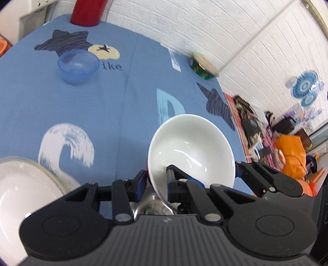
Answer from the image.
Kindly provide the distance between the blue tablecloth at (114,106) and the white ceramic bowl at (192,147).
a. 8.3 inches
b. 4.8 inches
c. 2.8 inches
a. 8.3 inches
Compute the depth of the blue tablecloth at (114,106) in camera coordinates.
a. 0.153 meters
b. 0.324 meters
b. 0.324 meters
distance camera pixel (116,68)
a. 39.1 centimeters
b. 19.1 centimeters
a. 39.1 centimeters
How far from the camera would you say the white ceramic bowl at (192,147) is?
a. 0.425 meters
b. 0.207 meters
b. 0.207 meters
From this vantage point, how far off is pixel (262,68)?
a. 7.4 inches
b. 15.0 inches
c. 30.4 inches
c. 30.4 inches
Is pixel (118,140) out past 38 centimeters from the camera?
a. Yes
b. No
b. No
